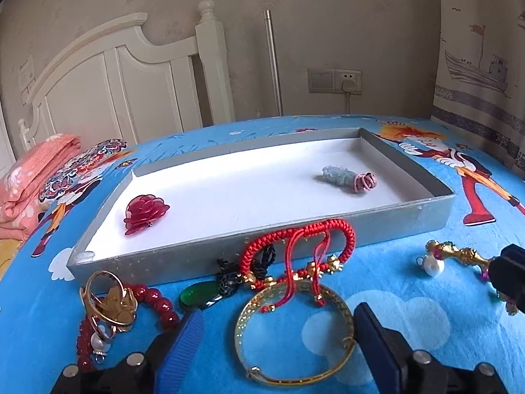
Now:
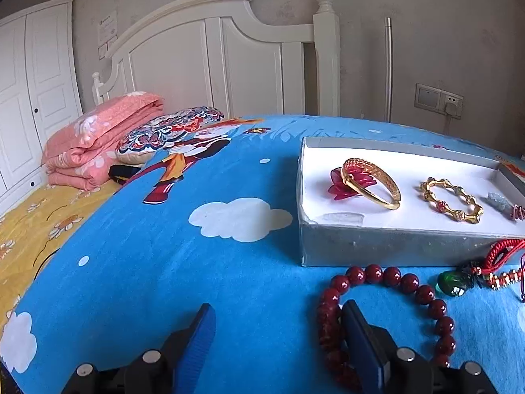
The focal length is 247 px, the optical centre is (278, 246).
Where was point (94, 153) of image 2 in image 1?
[24, 203]
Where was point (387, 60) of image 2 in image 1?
[270, 53]
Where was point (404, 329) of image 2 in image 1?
[136, 346]
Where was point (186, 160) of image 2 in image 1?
[65, 209]
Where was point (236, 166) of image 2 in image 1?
[91, 209]
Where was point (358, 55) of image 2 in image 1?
[245, 55]
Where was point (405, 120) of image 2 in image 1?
[302, 108]
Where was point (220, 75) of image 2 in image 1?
[122, 104]
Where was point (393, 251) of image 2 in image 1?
[134, 273]
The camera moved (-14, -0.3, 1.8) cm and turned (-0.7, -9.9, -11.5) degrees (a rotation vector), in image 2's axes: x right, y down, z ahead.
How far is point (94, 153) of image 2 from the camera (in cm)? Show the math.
Same point in image 1: (24, 203)
Lens distortion: too large to triangulate
Estimated depth ≈ 71.6 cm
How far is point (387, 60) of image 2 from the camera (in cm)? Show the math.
Same point in image 1: (270, 53)
Lens distortion: too large to triangulate
Estimated depth ≈ 52.8 cm
